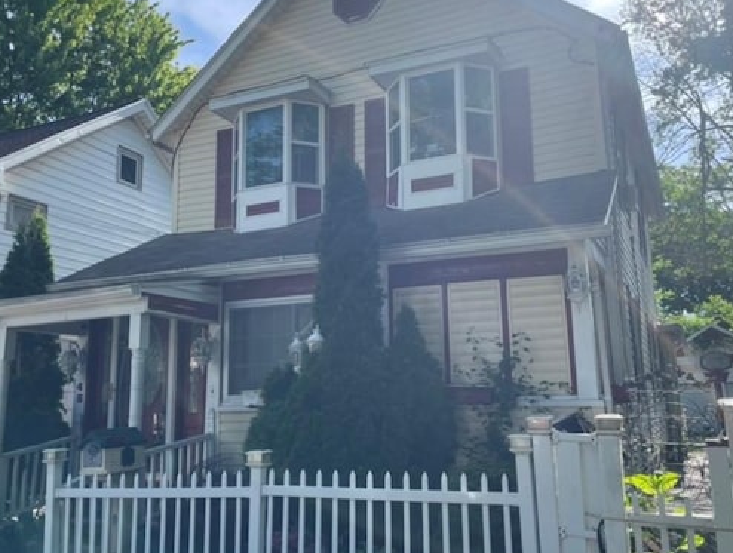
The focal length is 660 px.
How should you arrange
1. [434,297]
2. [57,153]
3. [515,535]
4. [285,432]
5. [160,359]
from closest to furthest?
[515,535]
[285,432]
[434,297]
[160,359]
[57,153]

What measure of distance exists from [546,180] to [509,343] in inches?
100.0

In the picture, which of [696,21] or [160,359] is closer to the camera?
[160,359]

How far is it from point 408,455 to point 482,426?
1.45 metres

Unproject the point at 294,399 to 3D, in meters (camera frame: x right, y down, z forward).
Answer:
(-0.73, 1.26, 6.80)

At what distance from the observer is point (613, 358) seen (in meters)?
9.20

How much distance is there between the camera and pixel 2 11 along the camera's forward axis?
25960 millimetres

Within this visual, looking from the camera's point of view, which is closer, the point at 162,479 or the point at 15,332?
the point at 162,479

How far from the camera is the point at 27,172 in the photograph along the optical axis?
14441mm

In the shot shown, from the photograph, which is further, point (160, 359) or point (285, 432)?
point (160, 359)

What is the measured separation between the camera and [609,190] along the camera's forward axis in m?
7.91

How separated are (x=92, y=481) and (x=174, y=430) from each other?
3551 mm

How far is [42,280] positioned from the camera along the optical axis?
35.1ft

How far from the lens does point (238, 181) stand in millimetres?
10931

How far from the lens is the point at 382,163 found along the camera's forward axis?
10161 millimetres

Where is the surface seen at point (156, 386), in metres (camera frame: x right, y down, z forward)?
(-3.04, 1.59, 9.67)

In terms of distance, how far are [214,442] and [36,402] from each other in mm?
2727

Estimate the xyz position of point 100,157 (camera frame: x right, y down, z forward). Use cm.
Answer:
(-664, -297, 1655)

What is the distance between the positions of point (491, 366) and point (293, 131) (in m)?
5.05

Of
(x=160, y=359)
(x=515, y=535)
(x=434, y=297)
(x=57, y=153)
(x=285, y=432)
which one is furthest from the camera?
(x=57, y=153)

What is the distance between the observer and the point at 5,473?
26.3 ft

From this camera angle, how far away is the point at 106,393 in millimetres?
10594

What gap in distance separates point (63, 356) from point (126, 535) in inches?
200
